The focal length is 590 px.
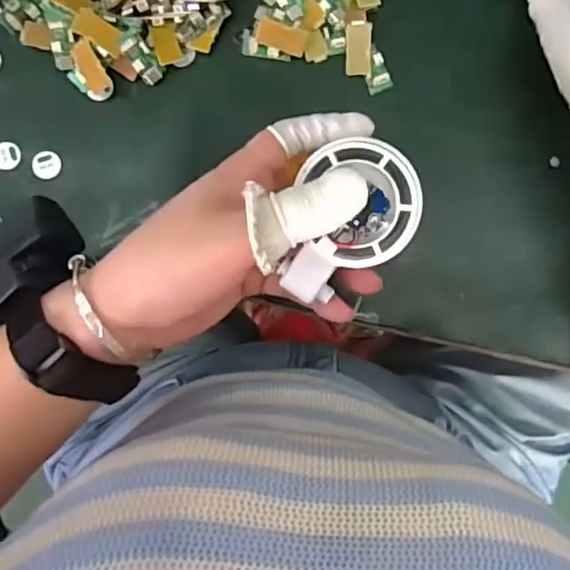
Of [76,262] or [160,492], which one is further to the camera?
[76,262]

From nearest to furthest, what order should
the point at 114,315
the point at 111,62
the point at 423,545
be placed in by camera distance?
the point at 423,545, the point at 114,315, the point at 111,62

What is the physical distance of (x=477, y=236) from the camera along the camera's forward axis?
363 mm

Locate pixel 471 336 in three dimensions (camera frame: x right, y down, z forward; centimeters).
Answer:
(11.2, 3.0, 35.3)

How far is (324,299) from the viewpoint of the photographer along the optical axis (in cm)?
29.3

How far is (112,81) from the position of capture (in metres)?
0.363

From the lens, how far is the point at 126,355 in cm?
27.0

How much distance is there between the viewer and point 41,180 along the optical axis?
1.184ft

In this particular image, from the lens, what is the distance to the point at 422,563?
8.81 inches

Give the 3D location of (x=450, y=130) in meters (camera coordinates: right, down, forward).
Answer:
(0.104, -0.097, 0.364)

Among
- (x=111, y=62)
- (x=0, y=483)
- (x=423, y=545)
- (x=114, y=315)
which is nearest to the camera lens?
(x=423, y=545)

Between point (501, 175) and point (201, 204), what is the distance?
0.205 metres

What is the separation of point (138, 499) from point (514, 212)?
0.270 m

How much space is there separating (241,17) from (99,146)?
0.118 meters

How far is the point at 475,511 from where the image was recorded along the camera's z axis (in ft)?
0.781

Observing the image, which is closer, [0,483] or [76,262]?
[76,262]

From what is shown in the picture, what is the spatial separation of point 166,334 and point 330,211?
0.324ft

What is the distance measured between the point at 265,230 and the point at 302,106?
0.155 meters

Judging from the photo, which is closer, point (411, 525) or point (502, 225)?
point (411, 525)

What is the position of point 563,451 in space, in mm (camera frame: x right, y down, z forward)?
(248, 147, 528)

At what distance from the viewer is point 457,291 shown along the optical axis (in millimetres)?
358

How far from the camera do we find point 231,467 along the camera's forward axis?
0.248 m

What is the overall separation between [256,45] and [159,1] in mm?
64
